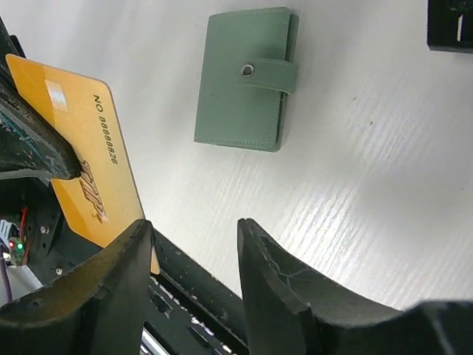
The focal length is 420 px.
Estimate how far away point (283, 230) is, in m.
0.309
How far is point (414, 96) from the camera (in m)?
0.256
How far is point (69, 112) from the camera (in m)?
0.134
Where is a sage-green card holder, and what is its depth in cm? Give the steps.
Location: (248, 71)
Edges: (239, 147), (257, 10)
Size in pixels = √((257 - 239)² + (147 - 10)²) = 138 px
True size ≈ 10.5 cm
Depth = focal length × true size / size in pixels = 420 × 10.5 / 138 = 32.0 cm
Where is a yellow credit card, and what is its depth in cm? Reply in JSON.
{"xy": [69, 97], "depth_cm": 12.9}
